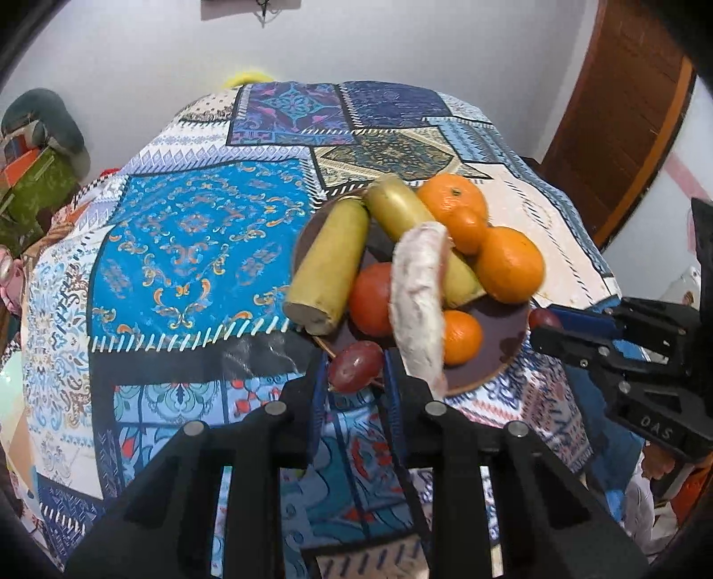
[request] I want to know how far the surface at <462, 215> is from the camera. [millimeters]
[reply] ~173mm.
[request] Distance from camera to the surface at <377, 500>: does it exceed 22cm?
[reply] No.
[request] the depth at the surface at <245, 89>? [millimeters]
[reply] ~397mm.
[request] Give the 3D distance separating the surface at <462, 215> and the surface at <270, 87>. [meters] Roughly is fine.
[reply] ~0.50m.
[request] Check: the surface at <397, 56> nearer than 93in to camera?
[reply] Yes.
